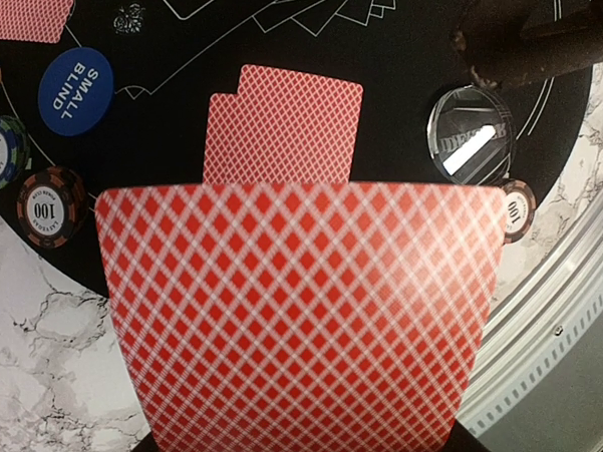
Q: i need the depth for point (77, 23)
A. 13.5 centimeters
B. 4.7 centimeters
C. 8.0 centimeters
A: A. 13.5 centimeters
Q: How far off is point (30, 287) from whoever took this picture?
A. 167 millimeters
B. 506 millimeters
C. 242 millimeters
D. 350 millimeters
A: A. 167 millimeters
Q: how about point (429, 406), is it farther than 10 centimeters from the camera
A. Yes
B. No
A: B. No
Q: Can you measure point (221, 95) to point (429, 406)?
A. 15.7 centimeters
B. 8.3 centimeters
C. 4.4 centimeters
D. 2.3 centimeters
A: A. 15.7 centimeters
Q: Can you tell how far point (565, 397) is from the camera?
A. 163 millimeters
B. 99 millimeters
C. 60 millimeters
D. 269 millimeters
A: D. 269 millimeters
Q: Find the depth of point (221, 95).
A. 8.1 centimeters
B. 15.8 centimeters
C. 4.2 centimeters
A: B. 15.8 centimeters
